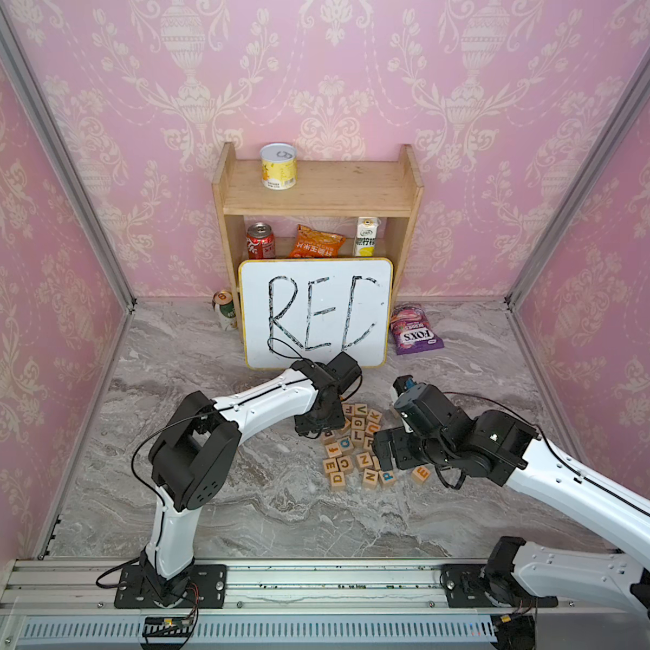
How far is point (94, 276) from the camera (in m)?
1.099
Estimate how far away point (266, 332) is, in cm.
96.5
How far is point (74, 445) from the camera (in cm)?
99.0
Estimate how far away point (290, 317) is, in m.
0.946
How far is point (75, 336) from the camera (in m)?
0.993
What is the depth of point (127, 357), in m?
1.095
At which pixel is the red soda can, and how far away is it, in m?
(260, 236), 0.913 m
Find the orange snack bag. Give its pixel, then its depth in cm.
(308, 242), 99.5 cm
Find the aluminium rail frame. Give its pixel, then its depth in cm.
(376, 606), 74.0 cm
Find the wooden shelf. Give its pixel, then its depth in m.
(392, 190), 0.842 m
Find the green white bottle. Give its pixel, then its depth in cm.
(223, 303), 107.4 cm
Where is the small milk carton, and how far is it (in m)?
(367, 228), 0.896 m
